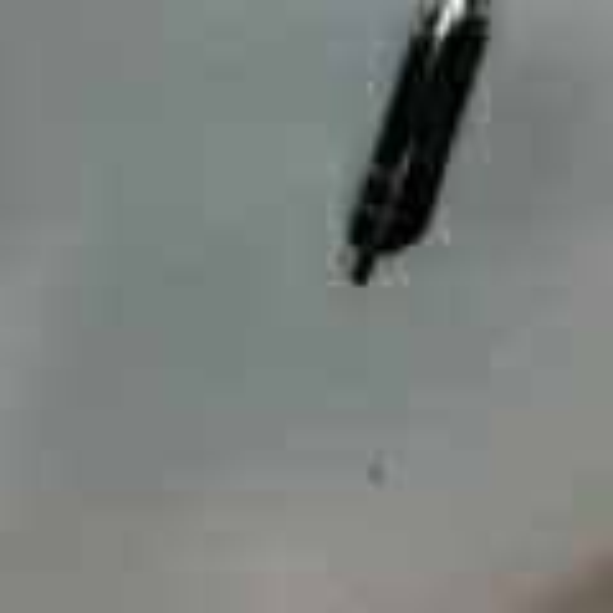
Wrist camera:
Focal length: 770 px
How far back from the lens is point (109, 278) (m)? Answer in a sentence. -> From where the picture was taken, point (109, 278) is about 0.182 meters away.
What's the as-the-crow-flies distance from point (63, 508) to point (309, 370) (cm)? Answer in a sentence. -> A straight line from point (63, 508) to point (309, 370) would be 7.6 centimeters long.
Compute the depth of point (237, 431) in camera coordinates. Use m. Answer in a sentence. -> From where the picture was taken, point (237, 431) is about 0.194 meters away.
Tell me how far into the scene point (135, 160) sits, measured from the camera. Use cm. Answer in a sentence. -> Point (135, 160) lies at roughly 17.2 centimeters from the camera.
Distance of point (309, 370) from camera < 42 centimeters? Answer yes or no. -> yes
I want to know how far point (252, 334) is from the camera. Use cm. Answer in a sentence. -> In camera coordinates, point (252, 334) has a depth of 18.5 centimeters.
